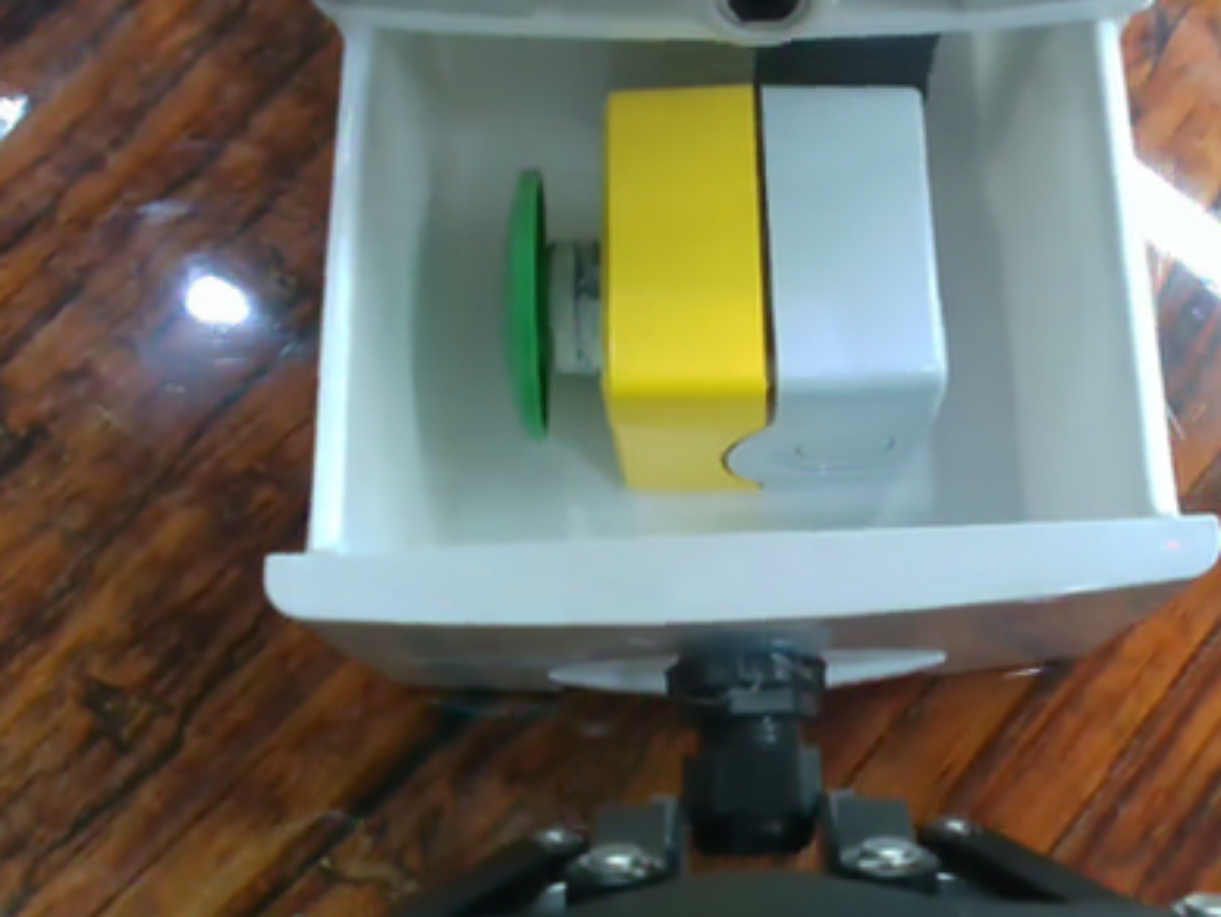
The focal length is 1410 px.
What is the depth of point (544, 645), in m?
0.23
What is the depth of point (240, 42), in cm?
37.7
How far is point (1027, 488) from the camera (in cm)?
32.3
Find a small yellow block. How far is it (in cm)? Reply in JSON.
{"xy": [685, 240], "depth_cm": 27.1}
